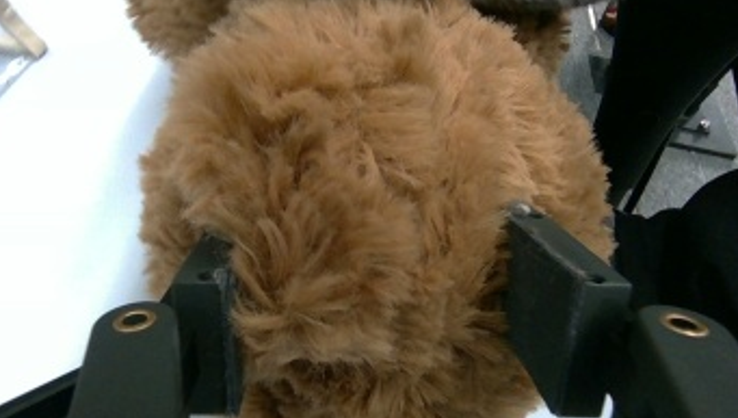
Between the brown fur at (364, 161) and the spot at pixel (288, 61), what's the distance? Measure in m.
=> 0.02 metres.
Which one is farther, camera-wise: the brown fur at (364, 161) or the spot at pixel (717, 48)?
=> The spot at pixel (717, 48).
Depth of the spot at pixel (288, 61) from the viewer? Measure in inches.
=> 3 inches.
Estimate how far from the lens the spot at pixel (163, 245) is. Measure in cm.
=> 9 centimetres.
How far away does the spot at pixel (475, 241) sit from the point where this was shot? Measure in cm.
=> 9 centimetres.
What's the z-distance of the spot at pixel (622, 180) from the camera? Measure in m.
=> 0.49 metres.
